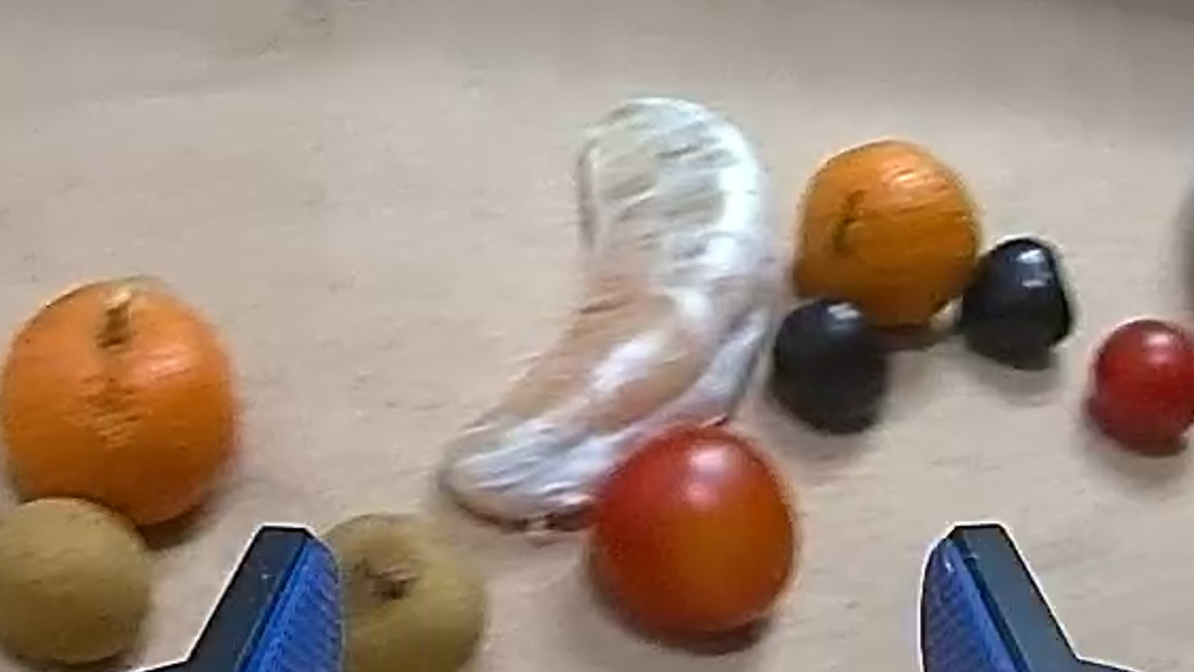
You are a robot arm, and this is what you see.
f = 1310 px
(1) Which way would a fan aimed from the red tomato at (692,528) at the small tomato at (1152,380) push the air, left or right as seen by the camera? Answer in JSON.
Solution: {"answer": "right"}
(2) A pointer held at the red tomato at (692,528) should indicate the small tomato at (1152,380). Which way in the image does it aim horizontally, right or left? Answer in JSON.
Solution: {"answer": "right"}
(3) If y counts upward from the bottom of the image, does min(y of the red tomato at (692,528), y of the small tangerine at (119,401)) equal the y of the red tomato at (692,528)? Answer in JSON.
Solution: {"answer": "yes"}
(4) Scanning the photo from top to bottom, do you reach the red tomato at (692,528) before the small tangerine at (119,401)? Answer in JSON.
Solution: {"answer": "no"}
(5) To tow the small tangerine at (119,401) closer to the centre of the photo, which side of it should the rope be tied to, left or right? Answer in JSON.
Solution: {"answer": "right"}
